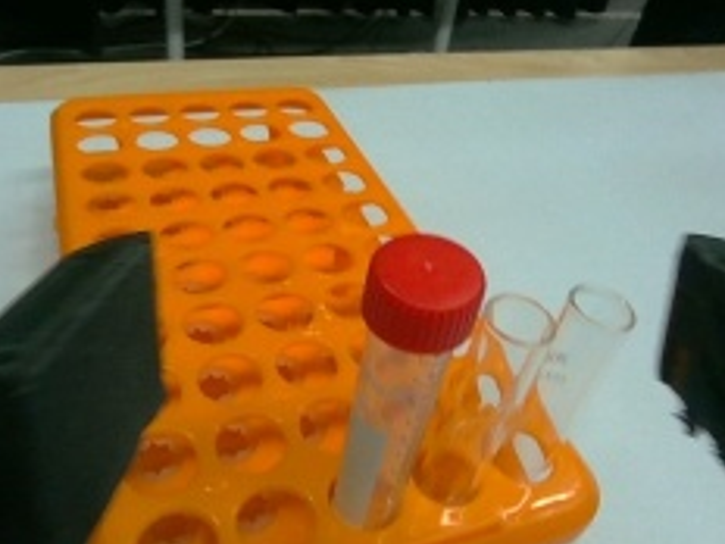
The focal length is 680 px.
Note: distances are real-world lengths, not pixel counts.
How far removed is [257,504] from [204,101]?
21.0 cm

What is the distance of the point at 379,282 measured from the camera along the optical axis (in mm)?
117

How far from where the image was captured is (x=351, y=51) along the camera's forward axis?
2116mm

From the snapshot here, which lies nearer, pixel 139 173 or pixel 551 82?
pixel 139 173

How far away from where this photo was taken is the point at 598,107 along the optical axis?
1.607 ft

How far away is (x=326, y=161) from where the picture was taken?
298mm

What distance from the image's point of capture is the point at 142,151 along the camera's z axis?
27.8cm

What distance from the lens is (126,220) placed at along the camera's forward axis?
241 millimetres

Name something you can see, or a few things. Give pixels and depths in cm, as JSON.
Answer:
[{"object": "red-capped tube", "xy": [407, 376], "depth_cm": 12.6}]

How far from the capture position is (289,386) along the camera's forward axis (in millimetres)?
194

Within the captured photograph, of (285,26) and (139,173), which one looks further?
(285,26)

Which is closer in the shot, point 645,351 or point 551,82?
point 645,351

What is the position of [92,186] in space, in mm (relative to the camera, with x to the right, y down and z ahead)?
(-102, -32, 253)

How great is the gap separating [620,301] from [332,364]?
3.40 inches

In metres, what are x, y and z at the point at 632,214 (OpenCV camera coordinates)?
(0.152, -0.033, 0.382)

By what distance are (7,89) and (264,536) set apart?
38.8 cm

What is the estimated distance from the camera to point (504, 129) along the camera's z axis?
443mm
